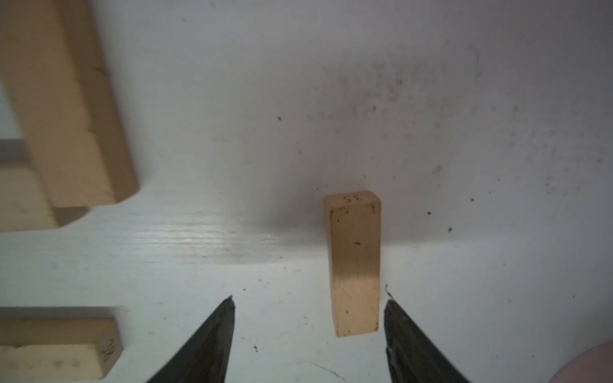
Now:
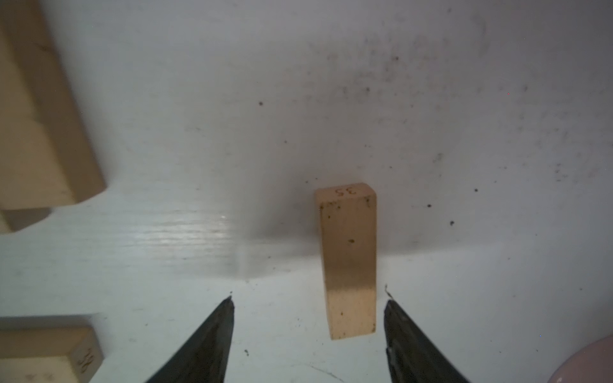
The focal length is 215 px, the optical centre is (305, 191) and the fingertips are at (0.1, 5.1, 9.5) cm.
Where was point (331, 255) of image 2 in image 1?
[338, 256]
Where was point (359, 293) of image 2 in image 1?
[363, 292]
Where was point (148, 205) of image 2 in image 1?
[174, 206]
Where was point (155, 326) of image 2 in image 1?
[172, 320]
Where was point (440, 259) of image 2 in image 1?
[439, 263]
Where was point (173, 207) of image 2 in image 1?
[197, 209]
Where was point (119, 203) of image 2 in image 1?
[149, 204]
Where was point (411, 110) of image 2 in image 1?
[412, 126]
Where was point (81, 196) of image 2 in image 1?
[119, 197]
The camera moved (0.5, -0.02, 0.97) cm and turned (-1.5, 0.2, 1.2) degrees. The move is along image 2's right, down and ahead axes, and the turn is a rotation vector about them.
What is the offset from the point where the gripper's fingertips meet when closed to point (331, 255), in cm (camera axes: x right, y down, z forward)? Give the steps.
In image 1: (338, 256)
Lens distortion: small
Corrected for the turn = (338, 256) rotated by (1.5, -0.2, -1.2) degrees = (338, 249)
Shift in x = 338 − 331 = 7 px, too small to triangulate
Estimated depth ≈ 9.5 cm
Right of the camera = (x − centre x) × depth ÷ focal length = (331 − 305) × 9.5 ÷ 215 = 1.1 cm
Down from the camera = (y − centre y) × depth ÷ focal length = (255 − 191) × 9.5 ÷ 215 = 2.8 cm
From the fingertips = (right, down, depth) − fingertips = (1.1, 2.8, 9.5) − (0.1, 5.1, 9.5) = (1.0, -2.3, 0.0) cm
If I closed now, would that point be between the fingertips? no
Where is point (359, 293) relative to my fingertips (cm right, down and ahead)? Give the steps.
In image 1: (363, 292)
Lens distortion: small
Corrected for the turn = (363, 292) rotated by (1.5, -0.2, -1.2) degrees = (364, 284)
Shift in y = 284 − 293 = -9 px, too small to triangulate
Estimated depth ≈ 10.5 cm
Right of the camera ≈ 2.6 cm
Down from the camera ≈ 4.7 cm
From the fingertips = (right, down, depth) − fingertips = (2.6, 4.7, 10.5) − (0.1, 5.1, 9.5) = (2.5, -0.4, 1.0) cm
If I closed now, would that point be between the fingertips? maybe
